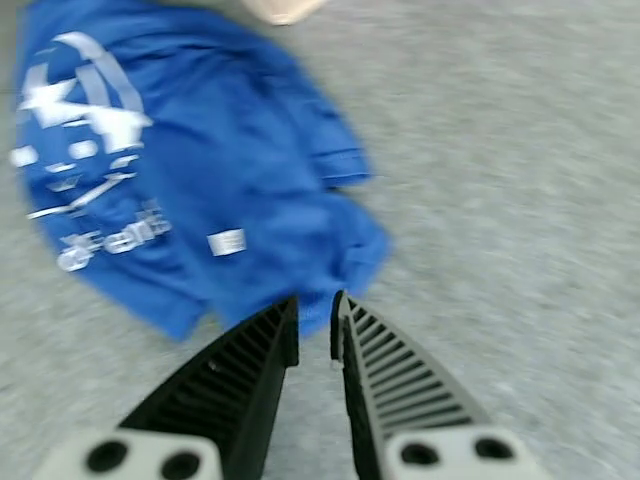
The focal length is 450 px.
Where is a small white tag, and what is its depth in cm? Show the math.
Pixel: (227, 242)
Opposite edges: (210, 247), (244, 238)
Size in pixels = √((244 - 210)² + (247 - 238)²) = 35 px
Actual size ≈ 2.1 cm
Distance = focal length · actual size / size in pixels = 450 · 2.1 / 35 = 27.0 cm
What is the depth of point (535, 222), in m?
0.299
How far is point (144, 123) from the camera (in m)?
0.290
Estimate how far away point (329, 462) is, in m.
0.275
